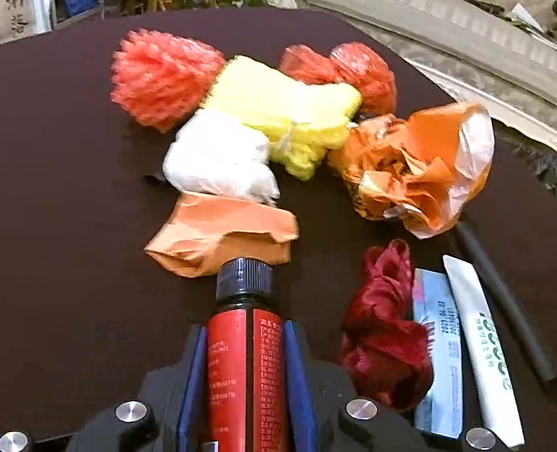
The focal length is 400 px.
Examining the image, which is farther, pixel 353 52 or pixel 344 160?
pixel 353 52

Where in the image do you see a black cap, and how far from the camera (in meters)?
[245, 278], 0.118 meters

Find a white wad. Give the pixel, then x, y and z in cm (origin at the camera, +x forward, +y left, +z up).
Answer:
(221, 157), at (15.8, 2.3, 2.8)

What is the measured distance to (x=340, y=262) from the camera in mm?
169

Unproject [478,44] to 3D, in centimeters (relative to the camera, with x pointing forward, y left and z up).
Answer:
(130.8, -80.4, 71.9)

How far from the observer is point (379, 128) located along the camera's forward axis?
0.585 ft

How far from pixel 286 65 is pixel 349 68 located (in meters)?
0.038

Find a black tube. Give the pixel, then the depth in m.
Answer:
(507, 305), 0.158 m

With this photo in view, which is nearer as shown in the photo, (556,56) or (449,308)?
(449,308)

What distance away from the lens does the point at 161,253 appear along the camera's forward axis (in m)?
0.148

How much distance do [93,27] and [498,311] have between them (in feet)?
1.356

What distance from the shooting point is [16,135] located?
0.657ft

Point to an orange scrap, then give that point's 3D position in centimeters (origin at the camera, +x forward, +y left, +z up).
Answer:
[224,235], at (14.6, 2.0, -0.3)

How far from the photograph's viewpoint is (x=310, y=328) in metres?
0.145

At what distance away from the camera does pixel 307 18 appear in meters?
0.399

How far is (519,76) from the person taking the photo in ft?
4.239

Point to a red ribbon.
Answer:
(385, 334)

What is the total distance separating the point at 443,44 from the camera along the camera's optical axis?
4.522ft

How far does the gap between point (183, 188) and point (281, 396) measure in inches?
3.80

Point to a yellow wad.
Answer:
(285, 106)

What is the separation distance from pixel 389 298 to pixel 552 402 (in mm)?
100

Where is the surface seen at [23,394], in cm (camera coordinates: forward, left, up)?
(10.7, 8.7, -5.8)
